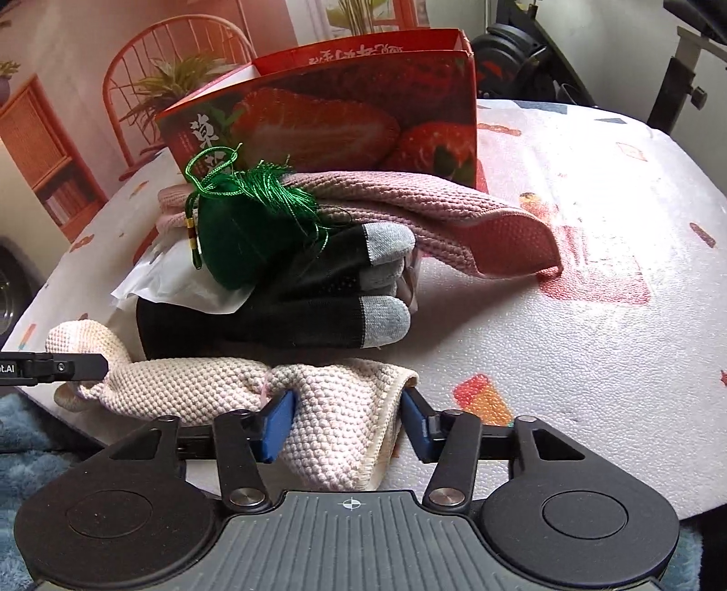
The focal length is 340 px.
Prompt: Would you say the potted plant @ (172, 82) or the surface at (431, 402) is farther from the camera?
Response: potted plant @ (172, 82)

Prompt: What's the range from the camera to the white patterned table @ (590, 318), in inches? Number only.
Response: 6.8

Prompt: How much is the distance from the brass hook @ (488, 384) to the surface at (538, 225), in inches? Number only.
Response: Not in this picture.

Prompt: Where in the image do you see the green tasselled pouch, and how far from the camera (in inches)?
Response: (231, 240), 6.8 in

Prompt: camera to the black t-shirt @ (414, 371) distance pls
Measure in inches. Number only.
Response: No black t-shirt in view.

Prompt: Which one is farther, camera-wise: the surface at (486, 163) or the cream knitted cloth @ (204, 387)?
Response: surface at (486, 163)

